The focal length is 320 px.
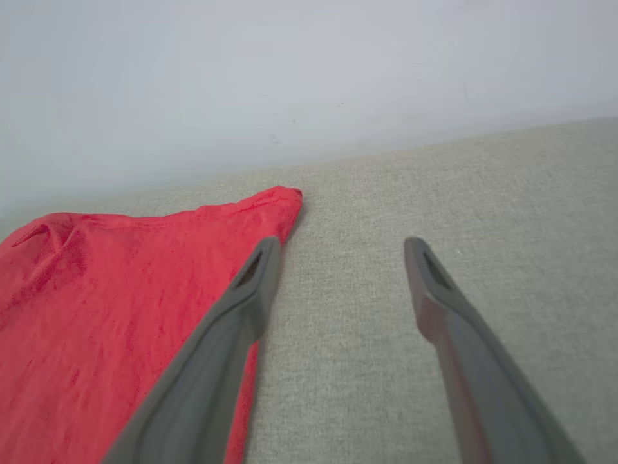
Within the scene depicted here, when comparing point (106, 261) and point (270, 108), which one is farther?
point (270, 108)

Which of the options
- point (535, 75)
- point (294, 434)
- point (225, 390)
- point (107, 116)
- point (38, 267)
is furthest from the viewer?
point (107, 116)

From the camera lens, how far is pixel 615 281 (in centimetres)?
16.8

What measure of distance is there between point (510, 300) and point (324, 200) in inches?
6.50

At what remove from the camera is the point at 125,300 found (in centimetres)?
26.4

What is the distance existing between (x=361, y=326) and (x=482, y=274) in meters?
0.09

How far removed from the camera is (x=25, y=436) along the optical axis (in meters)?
0.21

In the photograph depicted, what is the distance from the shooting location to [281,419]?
172mm

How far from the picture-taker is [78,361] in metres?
0.24

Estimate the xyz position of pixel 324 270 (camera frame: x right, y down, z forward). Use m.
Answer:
(0.012, 0.028, 0.228)

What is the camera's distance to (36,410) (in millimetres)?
219

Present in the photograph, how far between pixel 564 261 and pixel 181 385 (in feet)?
0.73

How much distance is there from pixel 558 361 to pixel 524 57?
0.38 meters

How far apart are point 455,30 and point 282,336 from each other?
388 mm

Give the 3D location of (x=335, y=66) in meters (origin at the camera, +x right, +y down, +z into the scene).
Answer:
(0.034, -0.211, 0.395)

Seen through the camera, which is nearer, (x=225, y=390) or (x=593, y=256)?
(x=225, y=390)

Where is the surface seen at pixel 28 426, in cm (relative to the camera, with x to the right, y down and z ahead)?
(-18.4, 12.8, 21.3)

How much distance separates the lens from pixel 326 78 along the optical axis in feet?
1.34

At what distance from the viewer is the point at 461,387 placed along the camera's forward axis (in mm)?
63

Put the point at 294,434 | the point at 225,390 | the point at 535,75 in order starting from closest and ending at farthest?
the point at 225,390, the point at 294,434, the point at 535,75

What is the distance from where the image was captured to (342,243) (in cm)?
24.1

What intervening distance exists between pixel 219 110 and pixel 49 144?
29.0 cm
